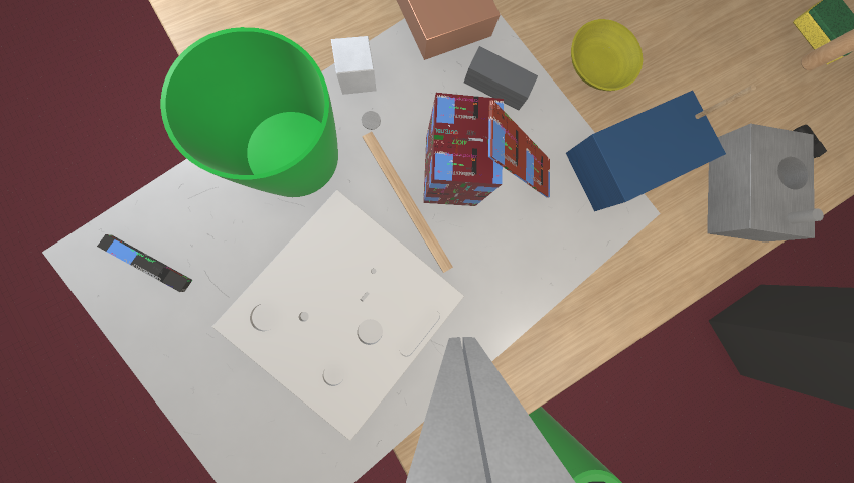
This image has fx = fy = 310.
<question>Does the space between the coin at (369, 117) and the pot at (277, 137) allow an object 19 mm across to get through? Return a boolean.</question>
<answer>True</answer>
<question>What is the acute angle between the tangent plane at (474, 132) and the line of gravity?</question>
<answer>90°.</answer>
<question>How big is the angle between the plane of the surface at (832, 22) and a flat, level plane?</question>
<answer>0°.</answer>
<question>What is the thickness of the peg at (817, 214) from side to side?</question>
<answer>15 mm.</answer>
